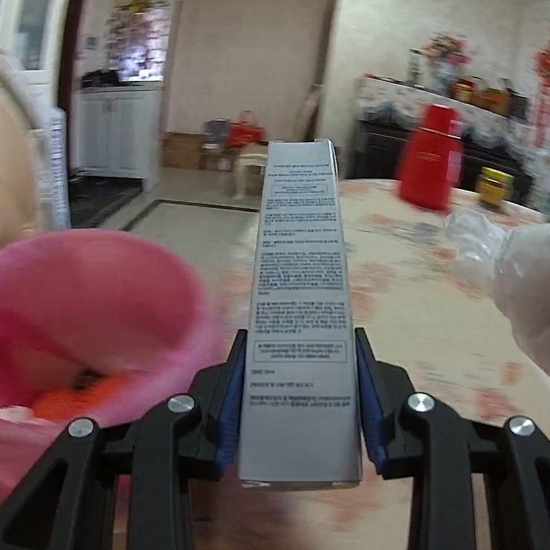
[request] how wide the long grey carton at (298, 301) is?
[reply] ~3.4 centimeters
[request] i need the depth for the pink bin at (71, 312)
[reply] ~30.8 centimeters
[request] distance camera the long grey carton at (298, 301)
[reply] ~11.7 centimeters
